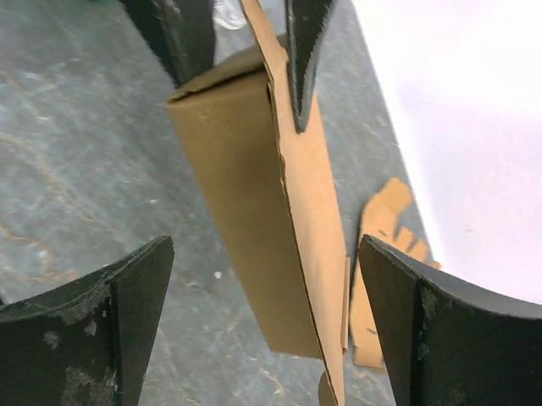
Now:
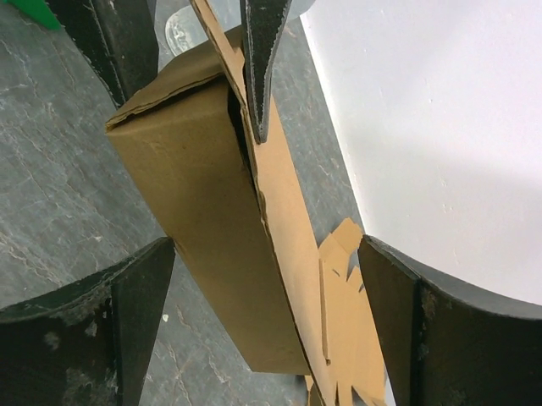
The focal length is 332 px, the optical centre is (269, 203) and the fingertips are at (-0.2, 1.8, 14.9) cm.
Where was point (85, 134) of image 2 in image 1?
[134, 103]
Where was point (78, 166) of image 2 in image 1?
[130, 133]
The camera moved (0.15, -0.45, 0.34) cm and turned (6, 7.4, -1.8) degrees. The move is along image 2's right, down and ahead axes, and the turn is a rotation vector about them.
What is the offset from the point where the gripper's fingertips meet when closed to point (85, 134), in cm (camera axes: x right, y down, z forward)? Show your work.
Match in image 1: (134, 103)
Lens distortion: small
With the camera's turn undone = (134, 103) rotated by (-6, -7.4, 1.8) degrees = (88, 130)
Shift in y = 130 - 134 = -4 px, too small to triangulate
Depth ~ 28.0 cm
Right of the camera ~ -15.7 cm
Down from the camera ~ -5.9 cm
From the fingertips = (right, down, depth) - fingertips = (-15.7, -5.9, 28.0) - (-0.2, 1.8, 14.9) = (-15.5, -7.7, 13.1) cm
If I closed now, would that point be between the fingertips? no
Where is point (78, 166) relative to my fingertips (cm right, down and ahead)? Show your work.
Match in image 1: (130, 133)
Lens distortion: small
With the camera's turn undone = (130, 133) rotated by (-6, -7.4, 1.8) degrees = (81, 160)
Shift in y = 160 - 166 = -6 px, too small to triangulate
Depth ~ 27.1 cm
Right of the camera ~ -15.8 cm
Down from the camera ~ -3.1 cm
From the fingertips = (right, down, depth) - fingertips = (-15.8, -3.1, 27.1) - (-0.2, 1.8, 14.9) = (-15.6, -4.9, 12.2) cm
If I closed now, would that point be between the fingertips? no
